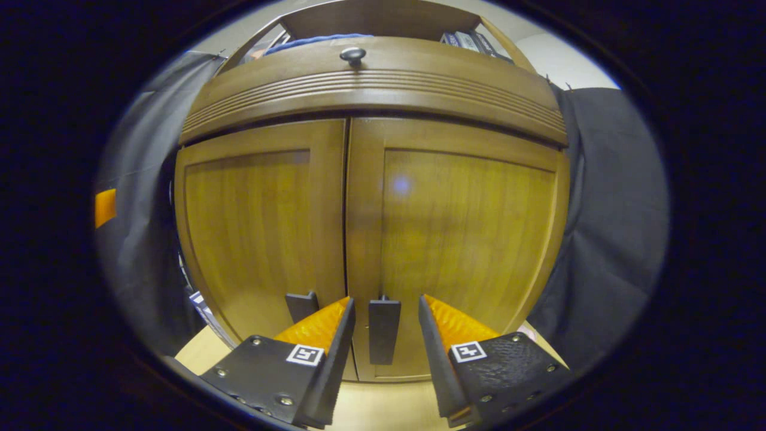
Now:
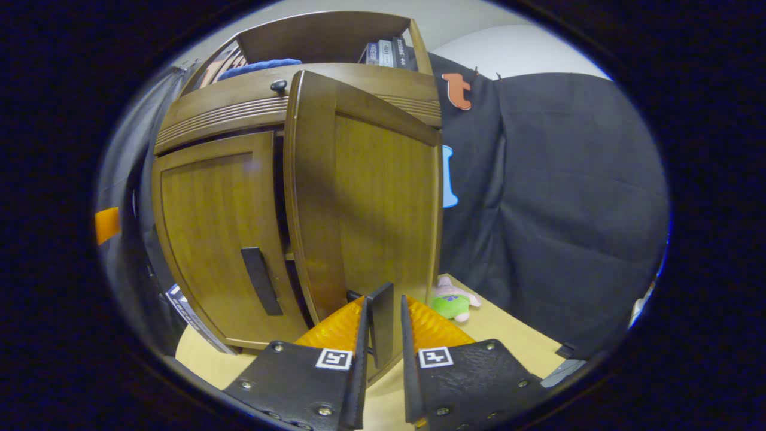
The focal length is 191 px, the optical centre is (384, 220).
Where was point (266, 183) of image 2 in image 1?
[331, 200]
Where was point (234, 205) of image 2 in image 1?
[278, 226]
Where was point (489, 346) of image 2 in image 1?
on the gripper
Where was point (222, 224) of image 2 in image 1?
[260, 248]
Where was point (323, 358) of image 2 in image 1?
on the gripper
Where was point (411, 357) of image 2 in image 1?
on the gripper
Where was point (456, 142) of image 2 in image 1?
hidden
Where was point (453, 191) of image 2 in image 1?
hidden
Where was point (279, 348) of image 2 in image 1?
on the gripper
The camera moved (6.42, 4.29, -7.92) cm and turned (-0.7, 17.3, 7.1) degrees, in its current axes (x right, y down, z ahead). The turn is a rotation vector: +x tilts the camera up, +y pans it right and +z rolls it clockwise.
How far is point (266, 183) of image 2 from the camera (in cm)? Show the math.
Same point in image 1: (331, 200)
Lens distortion: too large to triangulate
Depth by eye ~ 21.5 cm
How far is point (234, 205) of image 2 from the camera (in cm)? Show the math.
Same point in image 1: (278, 226)
Lens distortion: too large to triangulate
Depth by eye ~ 20.3 cm
